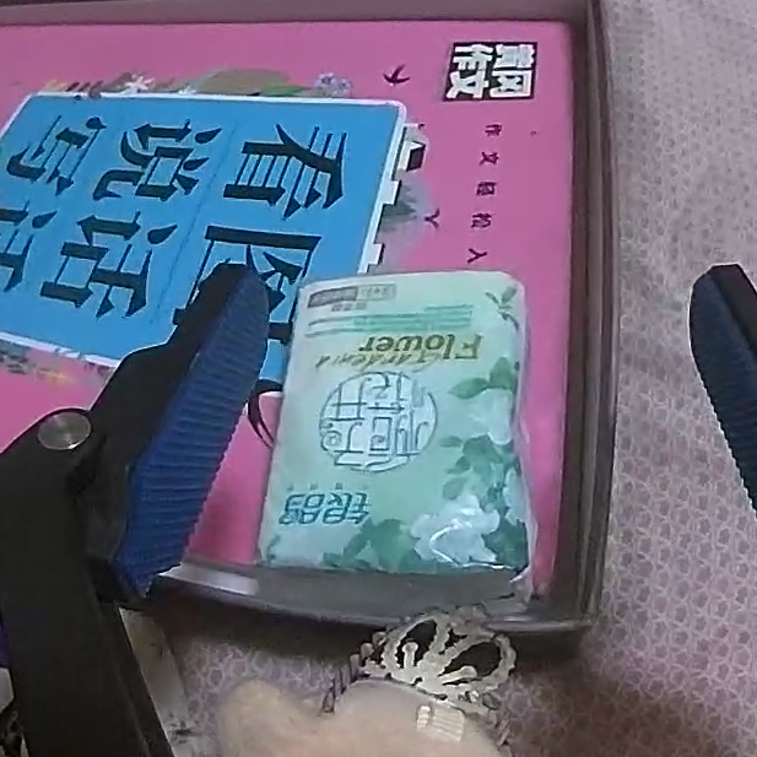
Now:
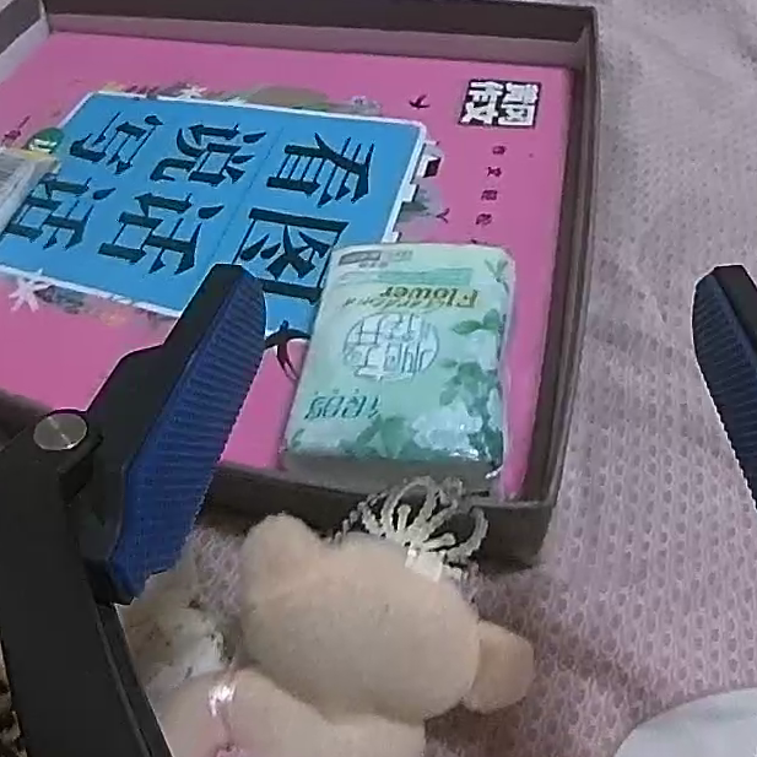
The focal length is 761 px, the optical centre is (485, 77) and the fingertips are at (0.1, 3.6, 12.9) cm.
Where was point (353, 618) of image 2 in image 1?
out of view
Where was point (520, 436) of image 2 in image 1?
[546, 518]
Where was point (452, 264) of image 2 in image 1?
[445, 300]
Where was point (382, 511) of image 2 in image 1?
[383, 653]
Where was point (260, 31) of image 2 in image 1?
[213, 5]
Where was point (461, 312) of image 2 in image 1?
[462, 367]
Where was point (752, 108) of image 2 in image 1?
out of view
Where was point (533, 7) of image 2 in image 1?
out of view
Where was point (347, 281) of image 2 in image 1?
[319, 331]
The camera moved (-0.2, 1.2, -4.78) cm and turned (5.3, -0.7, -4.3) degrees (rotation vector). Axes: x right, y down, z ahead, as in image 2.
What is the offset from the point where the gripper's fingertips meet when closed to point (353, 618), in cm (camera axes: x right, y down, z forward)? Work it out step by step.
Match in image 1: out of view, so can't triangulate
Depth ≈ 11.0 cm
Right of the camera ≈ -2.4 cm
Down from the camera ≈ 9.7 cm
From the fingertips = (right, down, depth) - fingertips = (-2.4, 9.7, 11.0) - (0.1, 3.6, 12.9) = (-2.5, 6.1, -1.9) cm
Between the fingers? no
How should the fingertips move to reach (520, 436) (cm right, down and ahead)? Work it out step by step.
Match in image 1: (546, 518)
Lens distortion: too large to triangulate
Depth ≈ 18.5 cm
Right of the camera ≈ 0.9 cm
Down from the camera ≈ 9.5 cm
From the fingertips = (right, down, depth) - fingertips = (0.9, 9.5, 18.5) - (0.1, 3.6, 12.9) = (0.8, 5.9, 5.6) cm
Between the fingers? no
